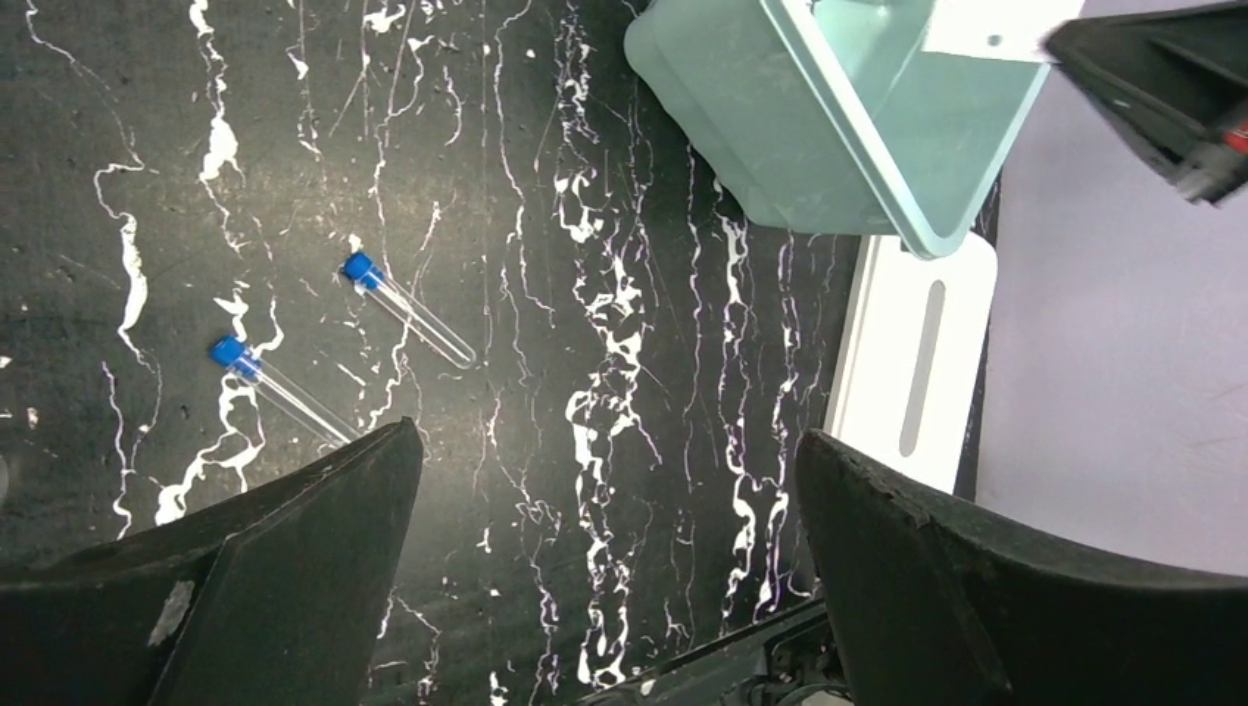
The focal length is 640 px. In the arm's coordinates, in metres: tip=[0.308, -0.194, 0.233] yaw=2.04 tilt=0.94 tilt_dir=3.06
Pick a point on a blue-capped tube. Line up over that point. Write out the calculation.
Blue-capped tube: pixel (361, 271)
Where the gripper would land: (360, 352)
Offset right in the image ~ -0.001 m
Offset up in the image ~ 0.041 m
Image right, in the arm's axes = (cos(yaw), sin(yaw)) = (cos(2.04), sin(2.04)) = (-0.452, 0.892)
Image up, in the arm's axes = (-sin(yaw), cos(yaw)) = (-0.892, -0.452)
Move = offset right * image right + offset up * image up = -0.001 * (-0.452, 0.892) + 0.041 * (-0.892, -0.452) = (-0.036, -0.019) m
Goal = tip + move = (0.308, -0.194) + (-0.036, -0.019) = (0.272, -0.213) m
Distance to move = sqrt((-0.036)**2 + (-0.019)**2) = 0.041 m
Already lined up (within 0.02 m)? 0.041 >= 0.02, so no
